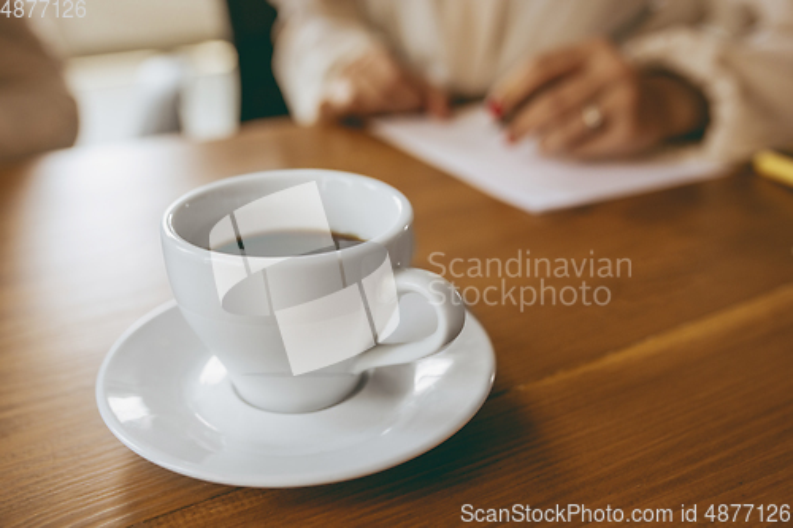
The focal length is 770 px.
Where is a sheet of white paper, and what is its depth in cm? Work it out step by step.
Position in the image: (527, 164)
Edge pixels: (371, 129), (720, 173)
Size in pixels = sqrt((720 - 371)**2 + (173 - 129)**2) = 352 px
Actual size ~ 25.7 cm
Depth = focal length * actual size / size in pixels = 770 * 25.7 / 352 = 56.2 cm
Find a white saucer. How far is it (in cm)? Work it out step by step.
Position in the image: (271, 444)
Edge pixels: (100, 409), (478, 409)
Size in pixels = 478 - 100 = 378 px
Actual size ~ 13.5 cm
Depth = focal length * actual size / size in pixels = 770 * 13.5 / 378 = 27.5 cm
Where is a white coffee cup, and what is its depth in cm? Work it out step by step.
Position in the image: (262, 332)
Edge pixels: (167, 271), (459, 300)
Size in pixels = sqrt((459 - 167)**2 + (300 - 271)**2) = 293 px
Actual size ~ 10.7 cm
Depth = focal length * actual size / size in pixels = 770 * 10.7 / 293 = 28.1 cm
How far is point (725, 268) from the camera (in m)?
0.401
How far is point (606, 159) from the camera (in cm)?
59.7
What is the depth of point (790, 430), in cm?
28.1
